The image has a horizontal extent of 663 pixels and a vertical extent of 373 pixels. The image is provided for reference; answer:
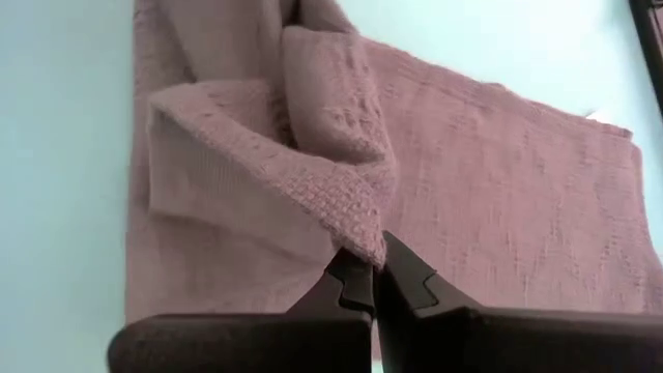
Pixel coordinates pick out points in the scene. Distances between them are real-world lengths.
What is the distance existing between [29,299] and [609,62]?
23.22 inches

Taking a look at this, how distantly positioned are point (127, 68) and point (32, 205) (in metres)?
0.10

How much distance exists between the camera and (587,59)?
1.274 feet

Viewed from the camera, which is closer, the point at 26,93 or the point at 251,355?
the point at 251,355

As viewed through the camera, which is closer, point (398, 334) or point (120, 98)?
point (398, 334)

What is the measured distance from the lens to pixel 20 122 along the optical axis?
0.20 metres

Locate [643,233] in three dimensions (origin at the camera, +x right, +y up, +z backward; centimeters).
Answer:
(32.9, -4.8, -35.2)

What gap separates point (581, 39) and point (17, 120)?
541 mm

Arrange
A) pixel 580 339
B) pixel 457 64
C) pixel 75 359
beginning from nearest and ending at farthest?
1. pixel 580 339
2. pixel 75 359
3. pixel 457 64

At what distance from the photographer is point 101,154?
0.21m

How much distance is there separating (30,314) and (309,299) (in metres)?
0.21

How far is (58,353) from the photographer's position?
0.18 metres

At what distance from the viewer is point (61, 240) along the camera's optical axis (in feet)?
0.64

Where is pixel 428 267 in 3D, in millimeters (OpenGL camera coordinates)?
(22, -18, -77)

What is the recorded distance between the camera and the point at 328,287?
67mm

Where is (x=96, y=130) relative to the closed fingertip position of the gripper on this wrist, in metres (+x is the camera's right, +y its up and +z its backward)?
(-0.165, 0.056, -0.106)

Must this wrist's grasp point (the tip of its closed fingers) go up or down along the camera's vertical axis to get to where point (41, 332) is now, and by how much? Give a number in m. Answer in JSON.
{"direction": "down", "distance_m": 0.060}

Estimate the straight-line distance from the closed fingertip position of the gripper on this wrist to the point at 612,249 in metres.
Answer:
0.35

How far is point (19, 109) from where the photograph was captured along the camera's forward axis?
20.4 cm

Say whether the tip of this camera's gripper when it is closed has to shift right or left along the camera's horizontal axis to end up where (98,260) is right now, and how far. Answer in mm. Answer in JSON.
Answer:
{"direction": "left", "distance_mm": 152}

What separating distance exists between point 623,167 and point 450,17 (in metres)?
0.25

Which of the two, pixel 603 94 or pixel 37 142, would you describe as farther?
pixel 603 94

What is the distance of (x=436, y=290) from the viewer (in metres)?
0.07

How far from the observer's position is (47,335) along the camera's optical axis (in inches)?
7.16

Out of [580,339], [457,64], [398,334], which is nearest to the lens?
[580,339]

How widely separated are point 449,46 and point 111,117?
28.7 centimetres

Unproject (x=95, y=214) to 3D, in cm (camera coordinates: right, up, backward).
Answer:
(-14.7, -1.6, -20.3)
